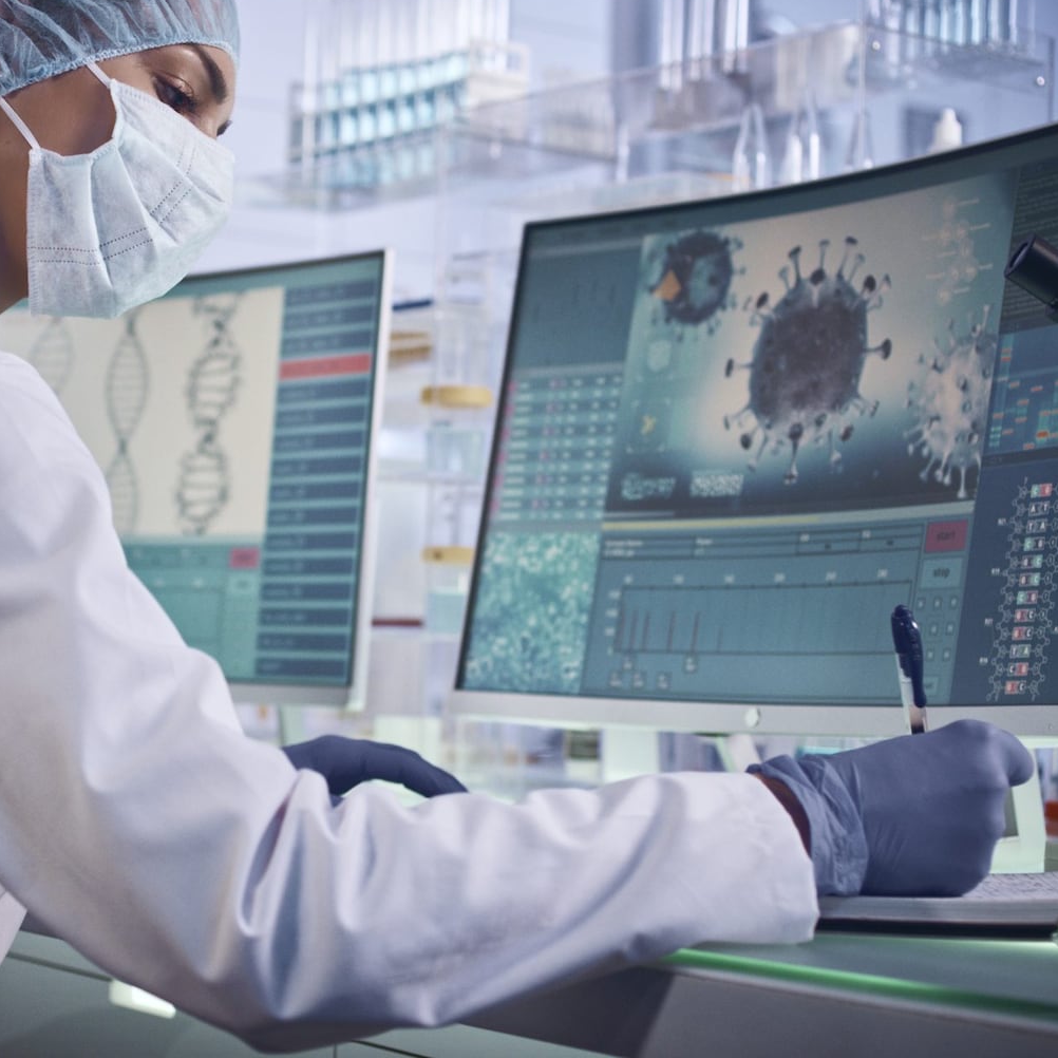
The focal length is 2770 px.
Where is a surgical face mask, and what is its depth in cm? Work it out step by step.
Location: (121, 208)
Opposite edges: (35, 313), (190, 124)
Apparent size = sqrt((190 - 35)**2 + (313 - 124)**2) = 244 px
Physical size ~ 13.5 cm
Depth = focal length * physical size / apparent size = 2770 * 13.5 / 244 = 153.3 cm
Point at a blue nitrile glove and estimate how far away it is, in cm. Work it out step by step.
Location: (906, 810)
Opposite edges: (809, 829), (1032, 775)
Apparent size = sqrt((1032 - 809)**2 + (829 - 775)**2) = 229 px
Physical size ~ 11.0 cm
Depth = focal length * physical size / apparent size = 2770 * 11.0 / 229 = 133.1 cm
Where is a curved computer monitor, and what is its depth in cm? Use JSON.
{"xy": [817, 453], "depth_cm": 167.5}
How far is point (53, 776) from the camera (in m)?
1.206
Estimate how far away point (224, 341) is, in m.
2.193
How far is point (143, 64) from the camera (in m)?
1.526
